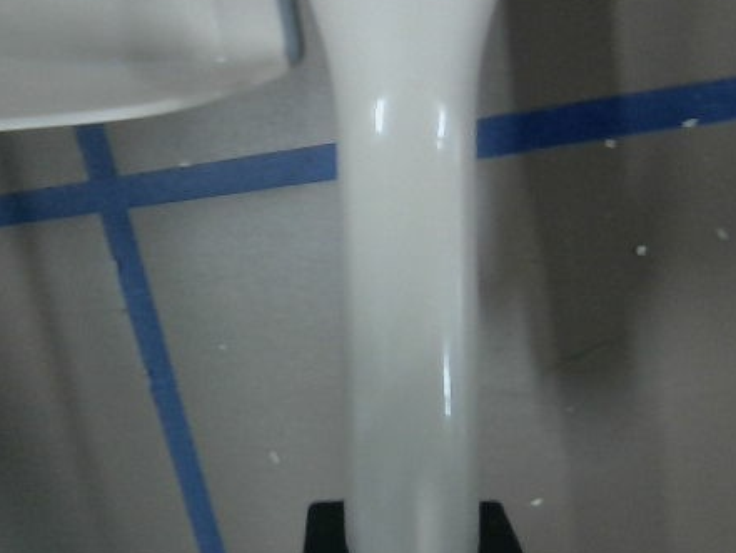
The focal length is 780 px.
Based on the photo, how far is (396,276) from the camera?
12.3cm

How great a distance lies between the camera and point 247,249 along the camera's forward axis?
0.223 metres

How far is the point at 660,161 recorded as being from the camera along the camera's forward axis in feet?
0.623

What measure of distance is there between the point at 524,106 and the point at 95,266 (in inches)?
5.36

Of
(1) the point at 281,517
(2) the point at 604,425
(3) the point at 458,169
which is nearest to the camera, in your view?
(3) the point at 458,169

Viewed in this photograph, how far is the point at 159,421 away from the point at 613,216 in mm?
154

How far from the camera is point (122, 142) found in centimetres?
22.0

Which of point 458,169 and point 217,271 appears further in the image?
point 217,271

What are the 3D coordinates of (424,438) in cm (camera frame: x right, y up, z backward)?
(0.9, -2.6, -12.6)

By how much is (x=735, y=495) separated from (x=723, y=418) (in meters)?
0.024

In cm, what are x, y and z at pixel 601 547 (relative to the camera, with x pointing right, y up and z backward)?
(6.9, -8.0, -23.0)

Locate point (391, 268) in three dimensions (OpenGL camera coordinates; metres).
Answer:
(0.004, 0.001, -0.123)

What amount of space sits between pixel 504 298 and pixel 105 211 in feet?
0.392

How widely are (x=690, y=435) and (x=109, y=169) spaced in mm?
179

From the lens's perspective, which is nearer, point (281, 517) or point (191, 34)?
point (191, 34)

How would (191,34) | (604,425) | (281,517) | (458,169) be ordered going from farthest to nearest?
1. (281,517)
2. (604,425)
3. (191,34)
4. (458,169)

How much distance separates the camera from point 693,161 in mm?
188

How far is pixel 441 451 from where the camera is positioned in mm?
126

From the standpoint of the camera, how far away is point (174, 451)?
0.835 ft

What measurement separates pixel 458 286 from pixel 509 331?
0.309ft

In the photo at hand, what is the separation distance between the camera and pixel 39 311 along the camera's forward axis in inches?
9.73

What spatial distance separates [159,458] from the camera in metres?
0.257
